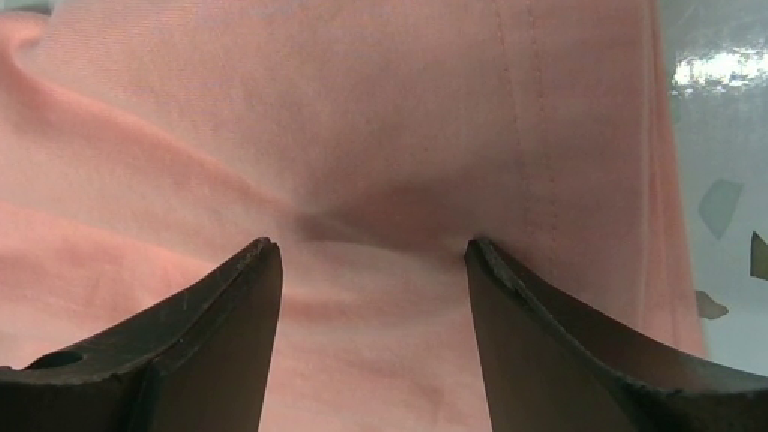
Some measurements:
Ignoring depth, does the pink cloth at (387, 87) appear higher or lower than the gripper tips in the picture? higher
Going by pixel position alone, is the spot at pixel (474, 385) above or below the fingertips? below
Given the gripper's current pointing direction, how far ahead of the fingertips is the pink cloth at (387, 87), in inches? 0.7 in
